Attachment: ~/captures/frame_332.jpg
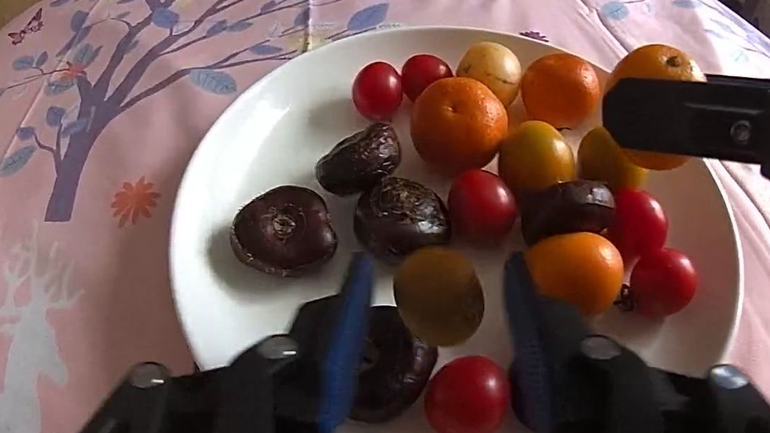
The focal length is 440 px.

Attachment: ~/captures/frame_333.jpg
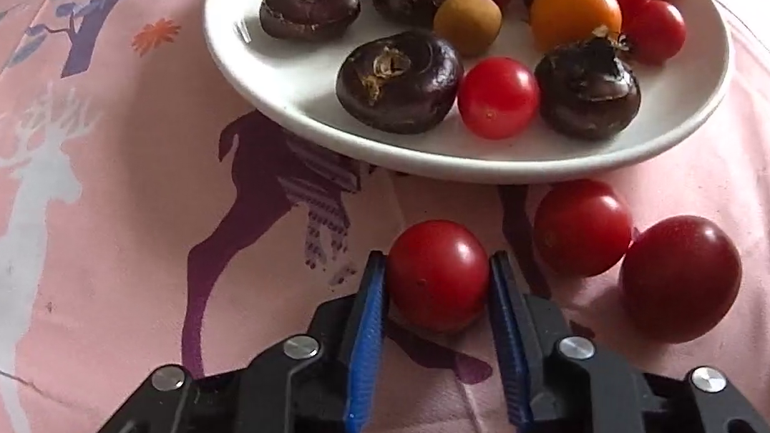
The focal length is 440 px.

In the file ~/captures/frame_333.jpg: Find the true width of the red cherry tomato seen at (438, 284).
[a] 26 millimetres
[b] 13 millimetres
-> a
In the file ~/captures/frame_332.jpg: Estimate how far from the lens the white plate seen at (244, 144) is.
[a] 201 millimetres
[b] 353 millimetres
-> a
